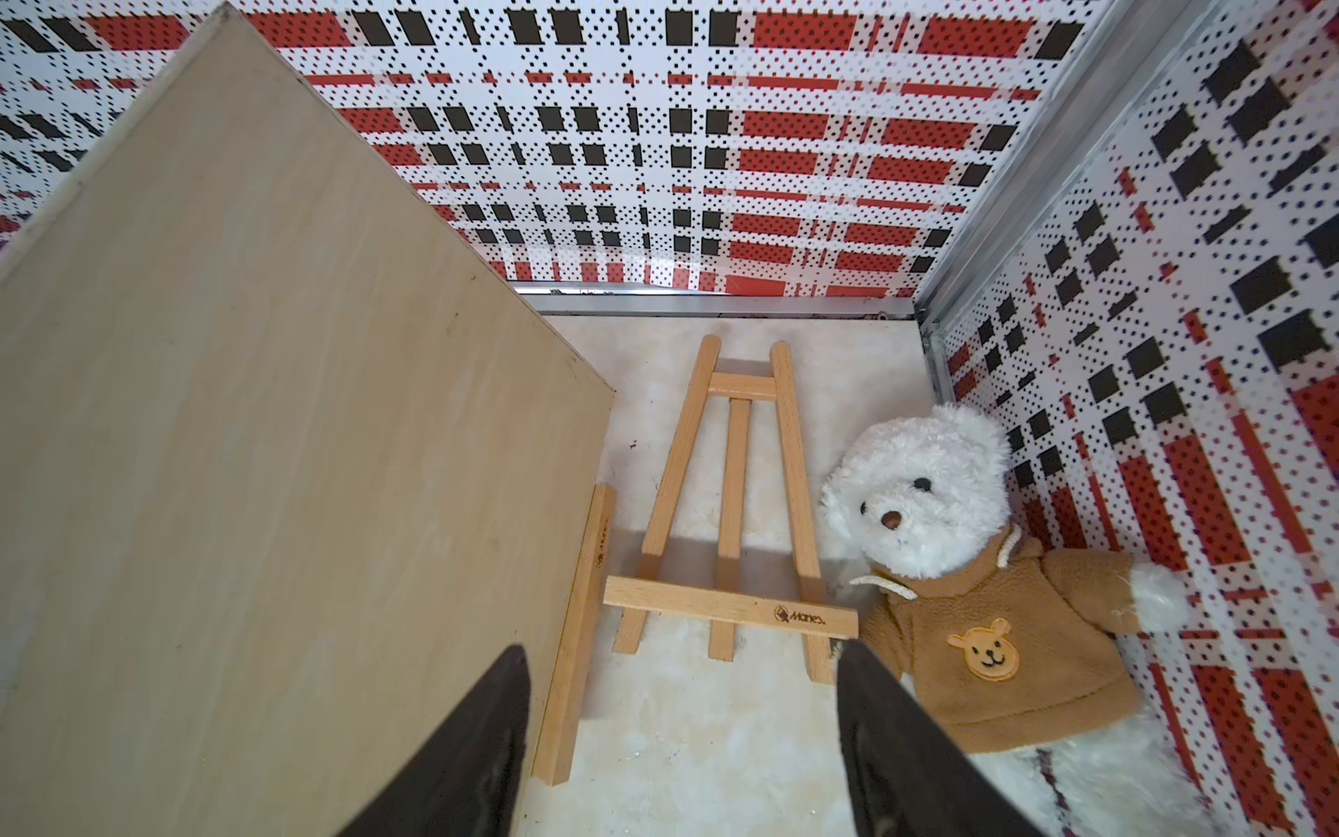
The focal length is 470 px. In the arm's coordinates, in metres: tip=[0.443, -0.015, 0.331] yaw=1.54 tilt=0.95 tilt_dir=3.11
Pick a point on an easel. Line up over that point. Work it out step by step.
Easel: pixel (730, 507)
Where the gripper would land: (675, 676)
Offset right in the image ≈ 0.049 m
Offset up in the image ≈ 0.125 m
Image right, in the arm's axes = (cos(yaw), sin(yaw)) = (cos(1.54), sin(1.54)) = (0.031, 1.000)
Image up, in the arm's axes = (-sin(yaw), cos(yaw)) = (-1.000, 0.031)
Move = offset right × image right + offset up × image up = 0.049 × (0.031, 1.000) + 0.125 × (-1.000, 0.031) = (-0.123, 0.053) m
Target = tip + move = (0.443, -0.015) + (-0.123, 0.053) = (0.320, 0.038) m
Distance to move = √((-0.123)² + 0.053²) = 0.134 m
Already lined up (within 0.02 m)? 0.134 ≥ 0.02, so no
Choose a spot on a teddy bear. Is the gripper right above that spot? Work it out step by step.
Teddy bear: pixel (929, 507)
Where the gripper would land: (675, 676)
Offset right in the image ≈ 0.179 m
Offset up in the image ≈ 0.100 m
Image right, in the arm's axes = (cos(yaw), sin(yaw)) = (cos(1.54), sin(1.54)) = (0.031, 1.000)
Image up, in the arm's axes = (-sin(yaw), cos(yaw)) = (-1.000, 0.031)
Move = offset right × image right + offset up × image up = 0.179 × (0.031, 1.000) + 0.100 × (-1.000, 0.031) = (-0.094, 0.182) m
Target = tip + move = (0.443, -0.015) + (-0.094, 0.182) = (0.349, 0.167) m
Distance to move = √((-0.094)² + 0.182²) = 0.205 m
Lined up (within 0.02 m)? 0.205 ≥ 0.02, so no
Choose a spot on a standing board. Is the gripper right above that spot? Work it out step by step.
Standing board: pixel (291, 434)
Where the gripper would land: (675, 676)
Offset right in the image ≈ -0.158 m
Offset up in the image ≈ 0.080 m
Image right, in the arm's axes = (cos(yaw), sin(yaw)) = (cos(1.54), sin(1.54)) = (0.031, 1.000)
Image up, in the arm's axes = (-sin(yaw), cos(yaw)) = (-1.000, 0.031)
Move = offset right × image right + offset up × image up = -0.158 × (0.031, 1.000) + 0.080 × (-1.000, 0.031) = (-0.085, -0.156) m
Target = tip + move = (0.443, -0.015) + (-0.085, -0.156) = (0.358, -0.171) m
Distance to move = √((-0.085)² + (-0.156)²) = 0.178 m
Lined up (within 0.02 m)? 0.178 ≥ 0.02, so no
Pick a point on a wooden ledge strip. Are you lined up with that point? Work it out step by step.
Wooden ledge strip: pixel (580, 653)
Where the gripper would land: (675, 676)
Offset right in the image ≈ -0.069 m
Offset up in the image ≈ 0.013 m
Image right, in the arm's axes = (cos(yaw), sin(yaw)) = (cos(1.54), sin(1.54)) = (0.031, 1.000)
Image up, in the arm's axes = (-sin(yaw), cos(yaw)) = (-1.000, 0.031)
Move = offset right × image right + offset up × image up = -0.069 × (0.031, 1.000) + 0.013 × (-1.000, 0.031) = (-0.015, -0.069) m
Target = tip + move = (0.443, -0.015) + (-0.015, -0.069) = (0.428, -0.084) m
Distance to move = √((-0.015)² + (-0.069)²) = 0.071 m
Lined up (within 0.02 m)? 0.071 ≥ 0.02, so no
